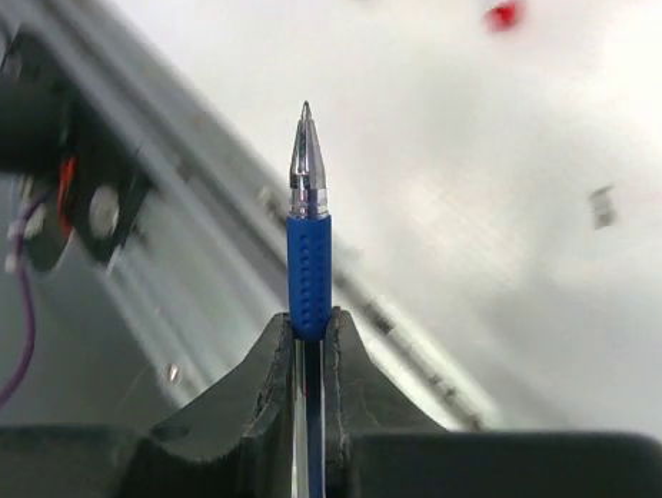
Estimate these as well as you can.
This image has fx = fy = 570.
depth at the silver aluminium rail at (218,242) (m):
0.28
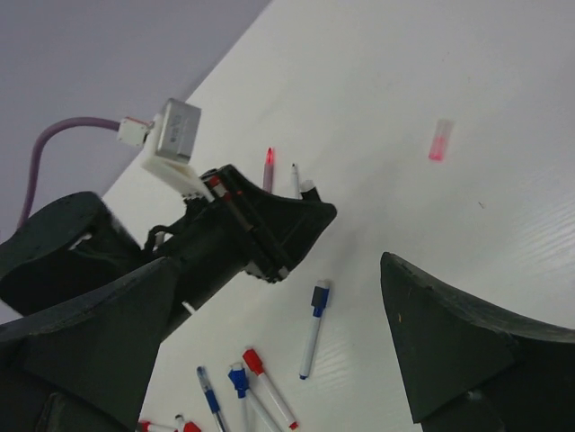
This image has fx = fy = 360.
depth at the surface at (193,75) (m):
0.64
